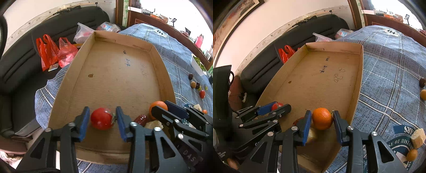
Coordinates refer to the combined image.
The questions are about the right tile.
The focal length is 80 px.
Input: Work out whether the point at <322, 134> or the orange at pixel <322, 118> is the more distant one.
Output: The point at <322, 134> is deeper.
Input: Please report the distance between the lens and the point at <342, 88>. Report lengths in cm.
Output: Estimated at 16.5 centimeters.
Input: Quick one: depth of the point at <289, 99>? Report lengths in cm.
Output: Depth: 18.5 centimeters.
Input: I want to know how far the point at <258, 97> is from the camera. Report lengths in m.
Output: Somewhere near 1.045 meters.
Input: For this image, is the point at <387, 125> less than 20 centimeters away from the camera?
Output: Yes
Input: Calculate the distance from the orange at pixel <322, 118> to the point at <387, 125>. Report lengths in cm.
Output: Around 11.7 centimeters, point to point.
